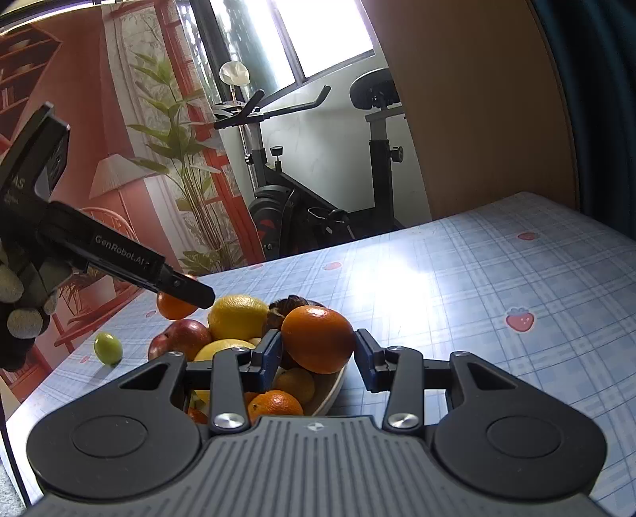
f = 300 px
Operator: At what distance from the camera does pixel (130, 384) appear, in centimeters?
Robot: 6.6 cm, roughly.
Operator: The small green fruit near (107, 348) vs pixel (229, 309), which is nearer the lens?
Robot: Pixel (229, 309), it seems.
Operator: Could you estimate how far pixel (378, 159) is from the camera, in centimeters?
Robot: It's about 91.6 cm away.
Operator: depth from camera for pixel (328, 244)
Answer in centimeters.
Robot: Roughly 125.8 cm.
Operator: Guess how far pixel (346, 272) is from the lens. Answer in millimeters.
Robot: Around 386 mm.
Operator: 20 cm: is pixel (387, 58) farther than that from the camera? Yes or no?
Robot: yes
